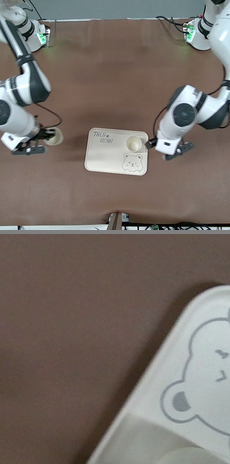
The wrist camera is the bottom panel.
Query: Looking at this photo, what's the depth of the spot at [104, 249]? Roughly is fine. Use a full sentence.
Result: The distance from the camera to the spot at [104, 249] is 27 cm.
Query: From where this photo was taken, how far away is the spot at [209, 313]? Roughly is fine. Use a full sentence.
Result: The camera is separated from the spot at [209, 313] by 29 cm.
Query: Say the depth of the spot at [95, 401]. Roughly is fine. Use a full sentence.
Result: The spot at [95, 401] appears at a camera distance of 29 cm.
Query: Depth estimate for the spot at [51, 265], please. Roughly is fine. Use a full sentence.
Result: From the lens, the spot at [51, 265] is about 27 cm away.
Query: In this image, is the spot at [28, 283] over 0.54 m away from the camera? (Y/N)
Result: N
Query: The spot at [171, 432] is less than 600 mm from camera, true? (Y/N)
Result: Y
